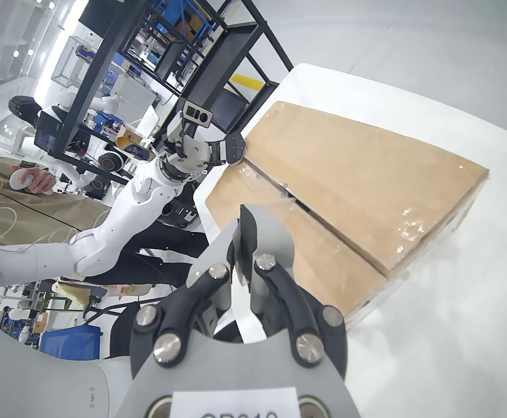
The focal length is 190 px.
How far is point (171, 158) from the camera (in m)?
0.32
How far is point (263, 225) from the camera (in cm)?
10.3
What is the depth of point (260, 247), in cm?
9.5
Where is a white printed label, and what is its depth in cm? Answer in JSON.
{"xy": [236, 402], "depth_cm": 4.8}
